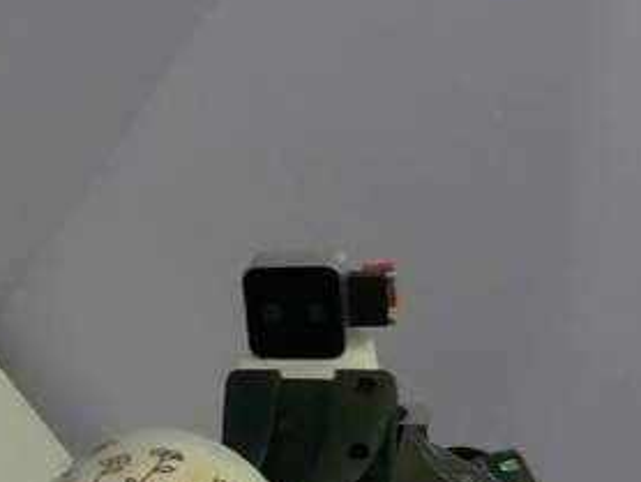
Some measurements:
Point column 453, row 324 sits 90 cm from the camera.
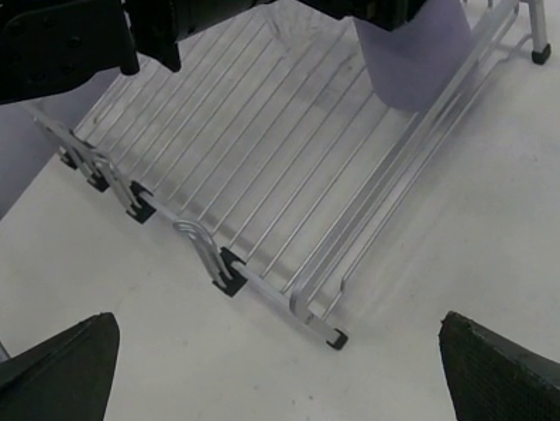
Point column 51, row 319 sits 59 cm from the camera.
